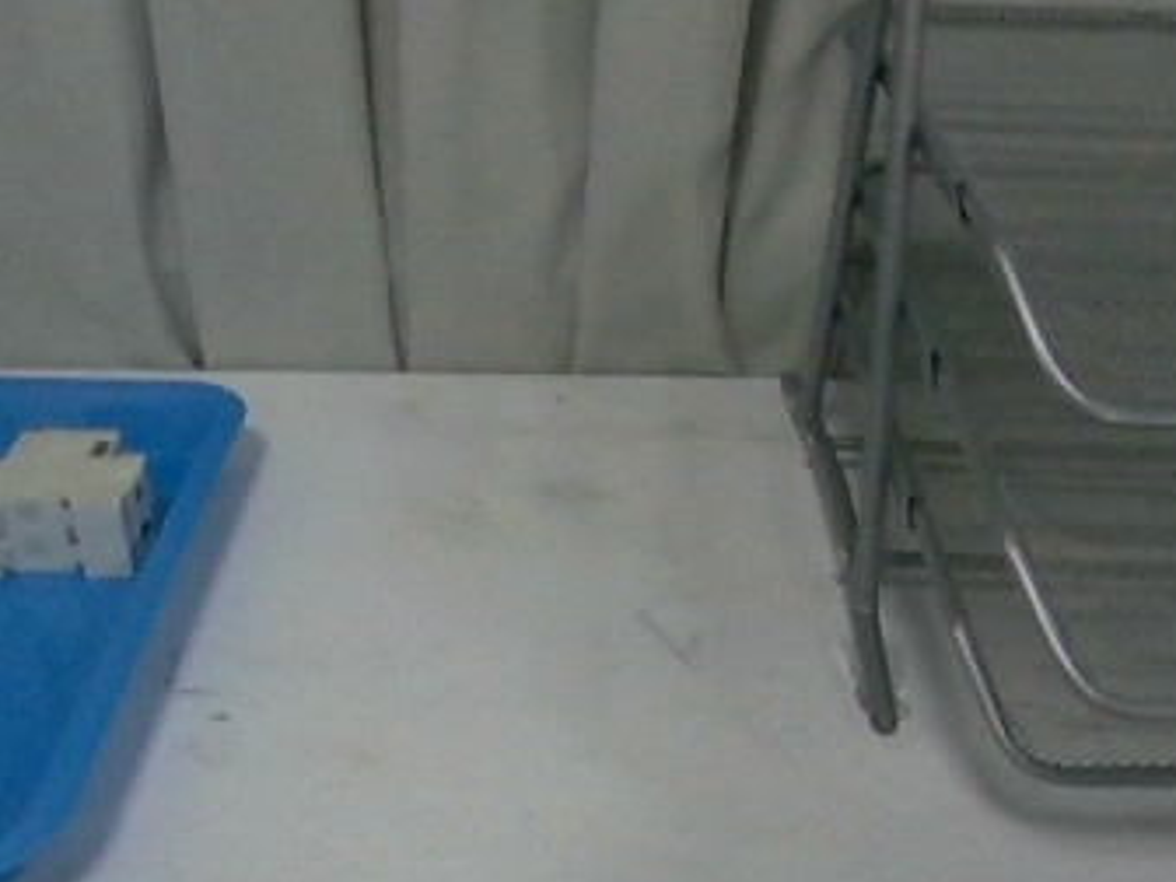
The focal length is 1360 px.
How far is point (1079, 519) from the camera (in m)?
0.450
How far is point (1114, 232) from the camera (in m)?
0.493
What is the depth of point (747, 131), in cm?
64.1
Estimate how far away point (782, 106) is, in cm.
64.1
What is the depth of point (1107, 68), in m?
0.643
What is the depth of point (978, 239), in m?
0.418
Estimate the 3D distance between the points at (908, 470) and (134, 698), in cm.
29.5
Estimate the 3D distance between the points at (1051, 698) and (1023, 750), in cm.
3.5
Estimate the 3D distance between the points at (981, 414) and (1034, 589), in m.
0.069
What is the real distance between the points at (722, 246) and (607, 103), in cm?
9.7
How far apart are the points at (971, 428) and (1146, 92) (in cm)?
31.9
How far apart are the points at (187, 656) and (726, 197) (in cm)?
33.9
